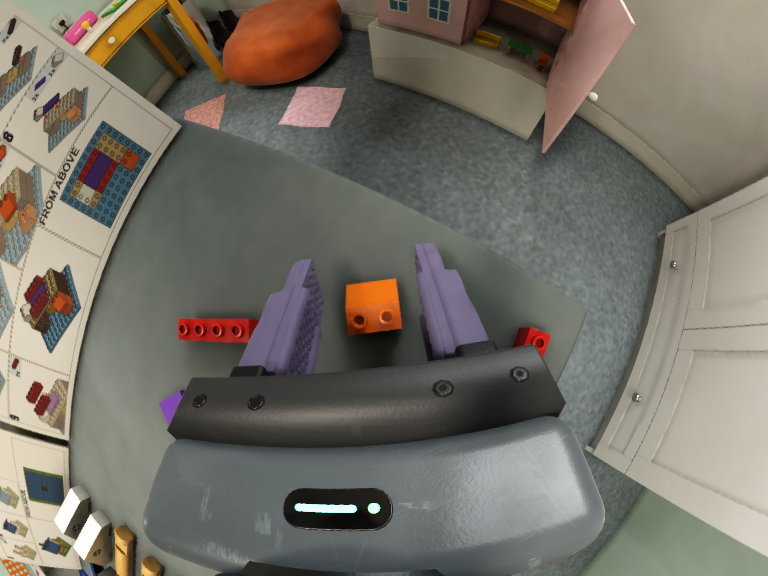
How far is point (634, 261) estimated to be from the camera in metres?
0.914

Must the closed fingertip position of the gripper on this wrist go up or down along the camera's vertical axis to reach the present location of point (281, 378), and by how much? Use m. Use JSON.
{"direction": "down", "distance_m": 0.029}

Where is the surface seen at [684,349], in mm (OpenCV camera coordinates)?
(941, 193, 563)

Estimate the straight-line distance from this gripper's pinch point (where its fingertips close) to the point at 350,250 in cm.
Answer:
4.9

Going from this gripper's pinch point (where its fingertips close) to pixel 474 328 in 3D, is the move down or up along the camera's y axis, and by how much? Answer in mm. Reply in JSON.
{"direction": "down", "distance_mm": 19}

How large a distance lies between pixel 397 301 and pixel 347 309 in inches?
1.17

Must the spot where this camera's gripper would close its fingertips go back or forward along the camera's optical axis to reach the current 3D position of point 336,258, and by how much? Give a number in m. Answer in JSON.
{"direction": "forward", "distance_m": 0.043}

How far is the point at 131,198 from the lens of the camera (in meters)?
0.210

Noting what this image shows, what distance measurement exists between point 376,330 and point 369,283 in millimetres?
32

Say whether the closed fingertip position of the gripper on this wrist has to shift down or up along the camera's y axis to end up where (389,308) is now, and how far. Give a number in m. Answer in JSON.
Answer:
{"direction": "down", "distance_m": 0.019}

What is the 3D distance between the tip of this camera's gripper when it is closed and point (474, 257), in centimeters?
8.1

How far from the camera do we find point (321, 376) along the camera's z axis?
2.64 inches

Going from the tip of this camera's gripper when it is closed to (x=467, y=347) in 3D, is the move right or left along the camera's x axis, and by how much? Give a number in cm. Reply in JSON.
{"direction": "right", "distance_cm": 3.2}

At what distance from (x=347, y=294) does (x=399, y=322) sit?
37 mm

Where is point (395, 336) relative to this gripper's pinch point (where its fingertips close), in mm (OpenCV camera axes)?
(16, 38, 34)

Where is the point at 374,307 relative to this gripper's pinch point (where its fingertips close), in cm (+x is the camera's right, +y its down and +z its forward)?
(0.3, 1.8, 1.8)

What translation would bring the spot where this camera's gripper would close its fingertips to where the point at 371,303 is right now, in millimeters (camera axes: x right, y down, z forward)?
(2, 16, 20)

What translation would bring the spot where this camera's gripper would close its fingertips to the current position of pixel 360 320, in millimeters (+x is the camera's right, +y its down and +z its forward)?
(-5, 26, 17)

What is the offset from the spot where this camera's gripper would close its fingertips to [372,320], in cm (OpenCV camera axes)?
(0.2, 2.6, 1.7)

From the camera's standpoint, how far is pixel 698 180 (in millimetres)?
764
